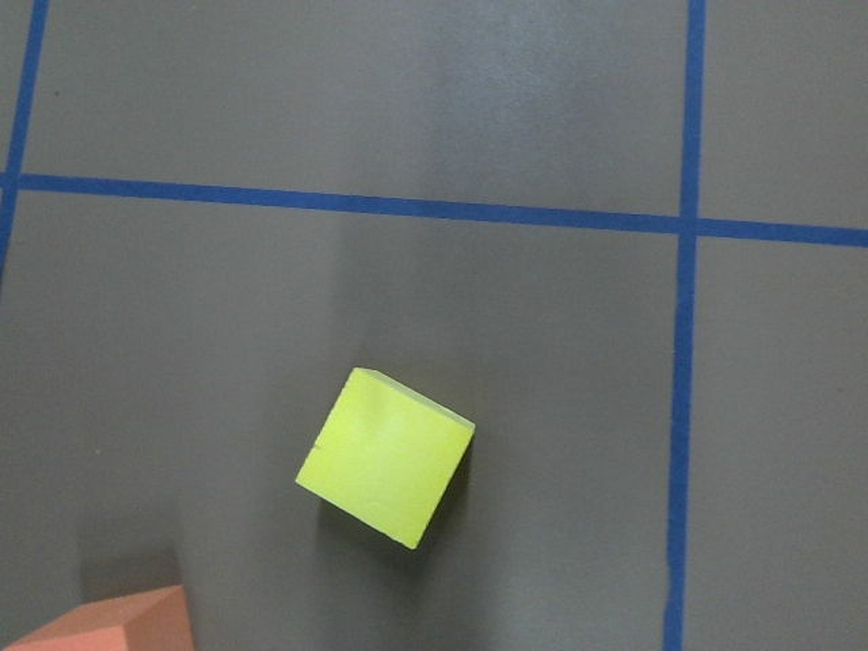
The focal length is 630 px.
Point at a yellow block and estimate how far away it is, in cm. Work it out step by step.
Location: (384, 457)
Opposite edges: (325, 424), (446, 486)
Span in pixels = sqrt((446 - 325)^2 + (486 - 424)^2) = 136 px
True span: about 6.1 cm
Distance = focal length * true span / span in pixels = 630 * 6.1 / 136 = 28.3 cm
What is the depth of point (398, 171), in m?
0.363
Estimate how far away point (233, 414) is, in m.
0.354
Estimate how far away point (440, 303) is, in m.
0.353
